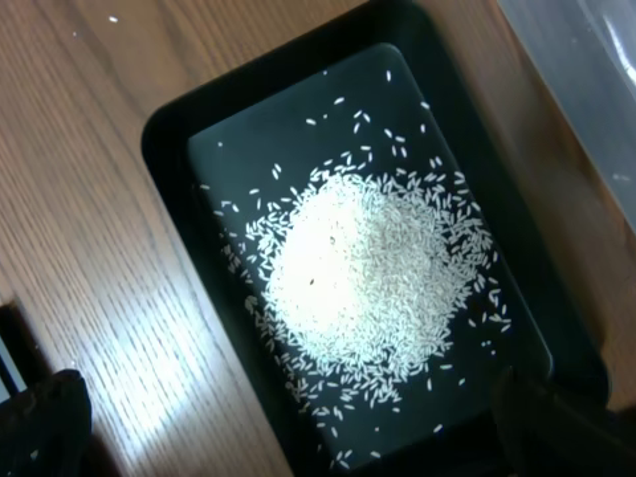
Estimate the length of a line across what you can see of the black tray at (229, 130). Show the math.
Actual span ≈ 19.7 cm
Edge pixels: (229, 336), (518, 194)
Apparent span = √((518 - 229)² + (336 - 194)²) = 322 px
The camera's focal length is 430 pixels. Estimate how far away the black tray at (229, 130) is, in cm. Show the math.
Distance = focal length · actual span / apparent span = 430 · 19.7 / 322 = 26.3 cm
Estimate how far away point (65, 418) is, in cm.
9.0
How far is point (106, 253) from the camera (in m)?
0.295
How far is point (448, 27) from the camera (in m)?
0.282
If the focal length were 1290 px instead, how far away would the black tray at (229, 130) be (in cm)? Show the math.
Distance = focal length · actual span / apparent span = 1290 · 19.7 / 322 = 78.9 cm
